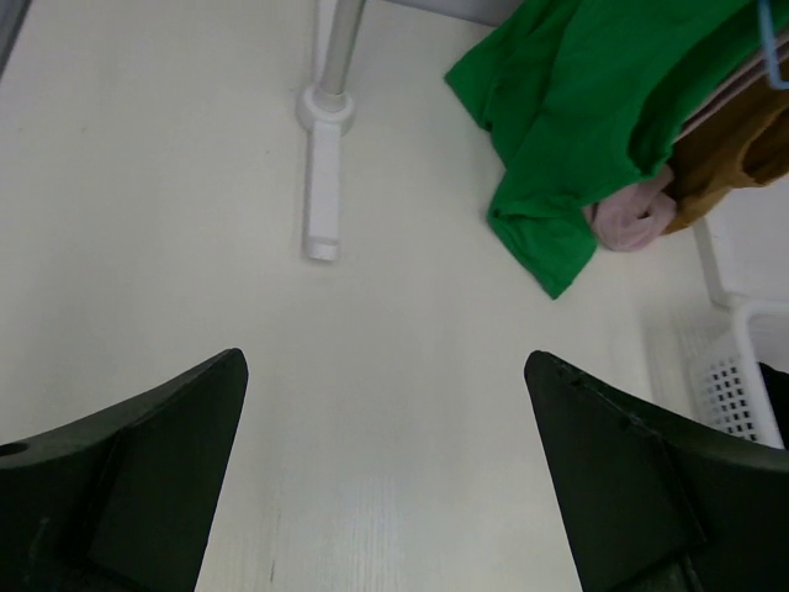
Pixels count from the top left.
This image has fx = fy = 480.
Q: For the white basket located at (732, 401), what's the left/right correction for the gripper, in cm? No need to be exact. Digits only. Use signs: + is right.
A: 31
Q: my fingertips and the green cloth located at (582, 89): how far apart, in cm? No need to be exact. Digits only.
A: 43
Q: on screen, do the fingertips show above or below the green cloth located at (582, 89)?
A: below
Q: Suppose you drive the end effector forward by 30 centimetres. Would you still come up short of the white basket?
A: no
